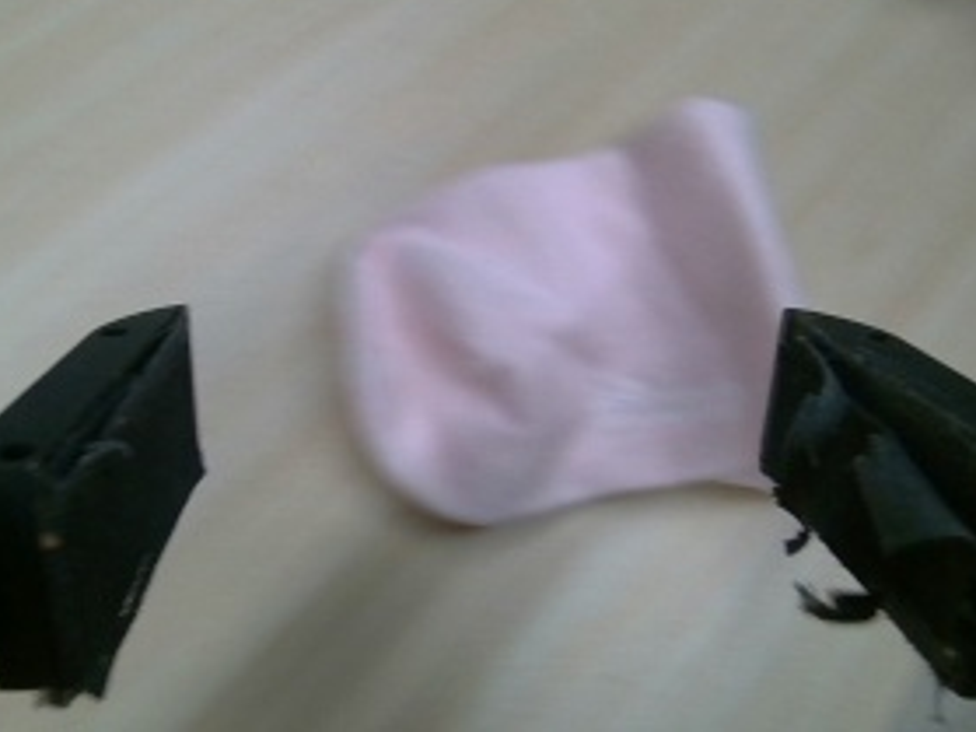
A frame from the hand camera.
Is the pink sock's width under 6.1cm?
Answer: nope
What's the camera's distance to the pink sock in centimeters?
Answer: 19.2cm
